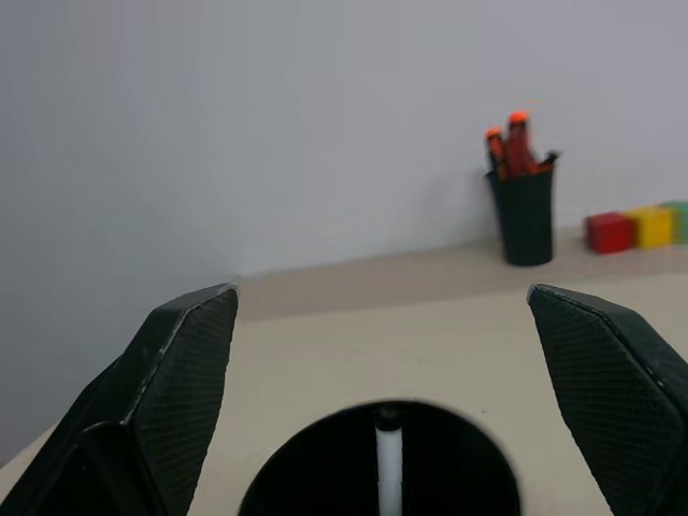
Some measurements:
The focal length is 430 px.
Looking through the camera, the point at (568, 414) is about 8.7 centimetres away.
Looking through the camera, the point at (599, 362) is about 7.5 centimetres away.
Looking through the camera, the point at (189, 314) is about 7.6 centimetres away.
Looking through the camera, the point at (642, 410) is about 6.3 centimetres away.
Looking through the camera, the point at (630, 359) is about 6.6 centimetres away.
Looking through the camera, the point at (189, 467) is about 7.2 centimetres away.
